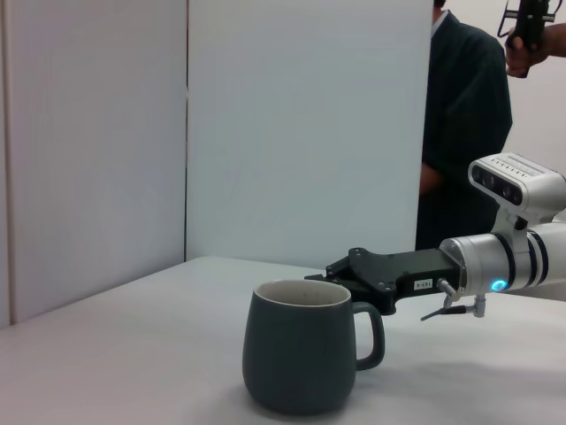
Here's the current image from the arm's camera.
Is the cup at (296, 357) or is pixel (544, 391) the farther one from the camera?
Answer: pixel (544, 391)
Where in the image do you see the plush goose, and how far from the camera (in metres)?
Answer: not in this picture
